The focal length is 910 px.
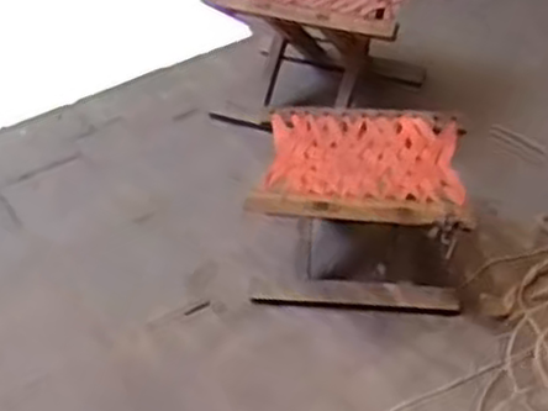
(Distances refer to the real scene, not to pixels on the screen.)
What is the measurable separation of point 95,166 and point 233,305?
1.415 ft

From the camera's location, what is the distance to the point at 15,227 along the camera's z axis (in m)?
1.415

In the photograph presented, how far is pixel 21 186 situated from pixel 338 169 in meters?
0.572

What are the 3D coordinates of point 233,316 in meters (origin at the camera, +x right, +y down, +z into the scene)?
(-0.056, 0.156, 1.270)

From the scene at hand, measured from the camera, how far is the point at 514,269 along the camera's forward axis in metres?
1.337

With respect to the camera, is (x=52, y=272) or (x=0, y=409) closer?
(x=0, y=409)

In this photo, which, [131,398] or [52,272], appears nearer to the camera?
[131,398]

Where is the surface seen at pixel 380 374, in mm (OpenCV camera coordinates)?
(138, 220, 1183)

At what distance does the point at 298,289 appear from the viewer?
1292 mm

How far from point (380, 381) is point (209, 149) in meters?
0.606

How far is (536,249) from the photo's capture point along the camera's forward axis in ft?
4.555

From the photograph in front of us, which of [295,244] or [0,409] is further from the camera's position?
[295,244]

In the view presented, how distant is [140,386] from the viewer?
1.140 metres

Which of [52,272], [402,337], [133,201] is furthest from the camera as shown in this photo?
[133,201]

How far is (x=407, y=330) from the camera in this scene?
124.4cm

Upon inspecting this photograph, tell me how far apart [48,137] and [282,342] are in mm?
652

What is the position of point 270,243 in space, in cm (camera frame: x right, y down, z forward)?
(-0.5, 5.6, 132.0)

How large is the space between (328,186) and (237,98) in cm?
53.5

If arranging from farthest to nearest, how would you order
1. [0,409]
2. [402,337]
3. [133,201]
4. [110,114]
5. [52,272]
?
[110,114], [133,201], [52,272], [402,337], [0,409]

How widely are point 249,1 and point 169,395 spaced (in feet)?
2.156

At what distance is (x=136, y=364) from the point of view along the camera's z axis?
1.165m

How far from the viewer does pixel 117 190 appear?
1531mm

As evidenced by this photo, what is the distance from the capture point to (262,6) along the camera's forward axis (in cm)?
147.2
